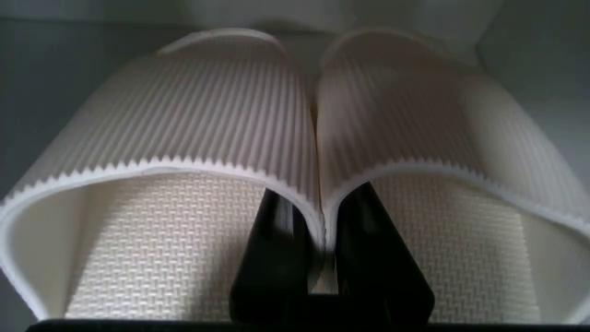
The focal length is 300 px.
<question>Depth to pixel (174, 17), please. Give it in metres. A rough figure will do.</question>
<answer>0.24</answer>
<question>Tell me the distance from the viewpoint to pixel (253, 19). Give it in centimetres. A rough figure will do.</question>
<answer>23</answer>
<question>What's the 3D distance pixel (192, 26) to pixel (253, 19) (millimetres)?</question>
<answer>51</answer>
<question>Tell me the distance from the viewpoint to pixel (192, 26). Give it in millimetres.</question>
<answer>240</answer>
